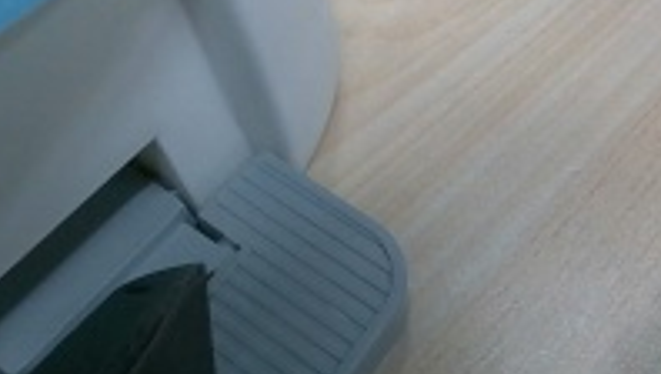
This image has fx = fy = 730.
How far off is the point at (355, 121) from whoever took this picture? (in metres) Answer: Roughly 0.154m from the viewpoint.
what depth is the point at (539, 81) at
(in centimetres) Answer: Maybe 15.0cm.
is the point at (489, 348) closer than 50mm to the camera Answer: no
